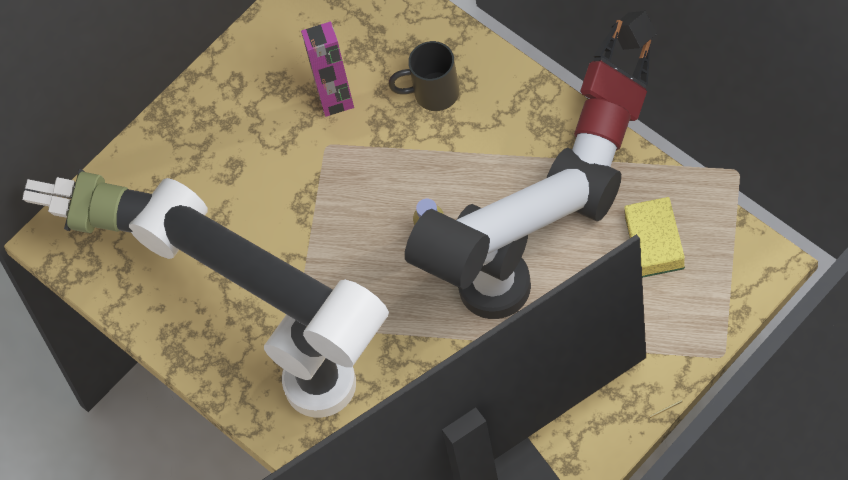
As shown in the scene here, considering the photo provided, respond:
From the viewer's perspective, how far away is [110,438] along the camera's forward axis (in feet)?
14.502

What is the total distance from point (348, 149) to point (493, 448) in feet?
2.002

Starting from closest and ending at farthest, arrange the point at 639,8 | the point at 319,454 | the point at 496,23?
the point at 319,454
the point at 639,8
the point at 496,23

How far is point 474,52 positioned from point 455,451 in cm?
81.8

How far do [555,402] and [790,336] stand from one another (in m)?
0.540

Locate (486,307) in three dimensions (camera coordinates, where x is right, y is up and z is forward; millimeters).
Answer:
(92, -100, 3721)

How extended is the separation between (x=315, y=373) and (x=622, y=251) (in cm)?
56.3

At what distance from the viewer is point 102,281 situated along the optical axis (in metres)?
3.846

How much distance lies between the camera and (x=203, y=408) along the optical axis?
3.731 meters

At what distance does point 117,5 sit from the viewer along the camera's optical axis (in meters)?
3.739

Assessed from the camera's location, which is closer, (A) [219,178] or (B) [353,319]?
(B) [353,319]

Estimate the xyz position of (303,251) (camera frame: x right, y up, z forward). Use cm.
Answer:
(-18.3, -1.8, 383.5)

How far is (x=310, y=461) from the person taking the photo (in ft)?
10.518

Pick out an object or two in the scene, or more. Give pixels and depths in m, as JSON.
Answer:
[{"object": "box", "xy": [327, 68], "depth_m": 3.821}, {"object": "sponge", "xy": [656, 236], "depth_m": 3.743}]

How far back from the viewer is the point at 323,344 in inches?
133.87

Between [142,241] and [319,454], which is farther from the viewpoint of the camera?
[142,241]

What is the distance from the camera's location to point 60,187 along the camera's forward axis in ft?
12.335

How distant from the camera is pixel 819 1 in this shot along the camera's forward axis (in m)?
3.784
